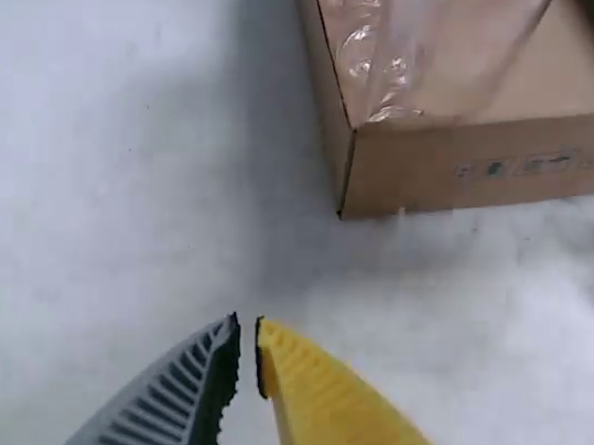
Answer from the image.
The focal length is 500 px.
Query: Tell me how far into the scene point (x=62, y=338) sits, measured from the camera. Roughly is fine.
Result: Approximately 6 in
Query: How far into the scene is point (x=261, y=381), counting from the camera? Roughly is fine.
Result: Approximately 5 in
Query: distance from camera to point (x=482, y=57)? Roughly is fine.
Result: Approximately 9 in
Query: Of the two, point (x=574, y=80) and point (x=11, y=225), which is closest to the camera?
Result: Point (x=11, y=225)
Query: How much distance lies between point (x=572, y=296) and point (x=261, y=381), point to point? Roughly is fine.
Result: Approximately 5 in
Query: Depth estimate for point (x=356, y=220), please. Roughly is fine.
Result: Approximately 7 in
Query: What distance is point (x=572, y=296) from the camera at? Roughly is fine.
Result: Approximately 7 in
